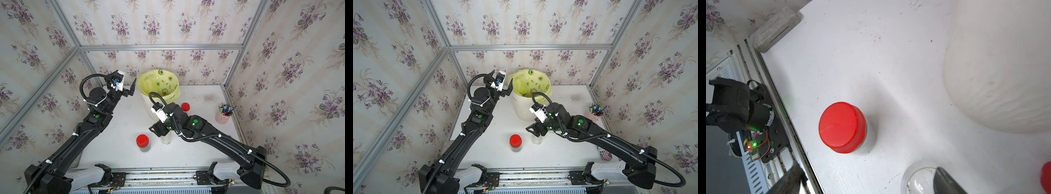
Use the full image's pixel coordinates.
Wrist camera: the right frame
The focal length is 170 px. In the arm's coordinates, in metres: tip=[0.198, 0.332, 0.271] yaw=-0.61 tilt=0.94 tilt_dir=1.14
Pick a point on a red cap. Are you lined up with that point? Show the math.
Red cap: pixel (842, 127)
Where the gripper would land if lowered straight down: (897, 172)
Gap right in the picture ≈ -0.065 m
Gap up in the picture ≈ 0.055 m
Picture right, in the arm's axes = (cos(yaw), sin(yaw)) = (cos(-0.61), sin(-0.61)) = (0.820, -0.573)
Picture up, in the arm's axes = (-sin(yaw), cos(yaw)) = (0.573, 0.820)
Move = gap right * picture right + gap up * picture up = -0.065 * (0.820, -0.573) + 0.055 * (0.573, 0.820) = (-0.022, 0.082) m
Goal = tip + move = (0.198, 0.332) + (-0.022, 0.082) = (0.176, 0.414) m
Length of the move = sqrt((-0.022)^2 + 0.082^2) = 0.085 m
Lined up (within 0.02 m)? 0.085 >= 0.02, so no
